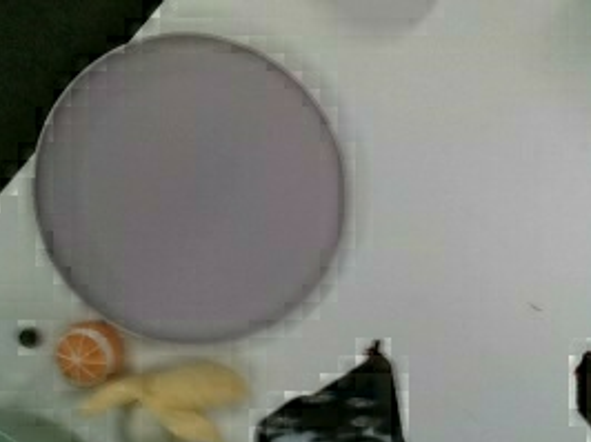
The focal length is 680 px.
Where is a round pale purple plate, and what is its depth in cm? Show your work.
Position in the image: (189, 183)
Edges: (189, 34), (189, 340)
Size in the image = 340 - 34 = 306 px
True size ~ 22.6 cm
Depth = focal length * true size / size in the image = 680 * 22.6 / 306 = 50.2 cm
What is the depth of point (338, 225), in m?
0.51
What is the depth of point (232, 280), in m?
0.51
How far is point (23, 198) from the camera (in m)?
0.51
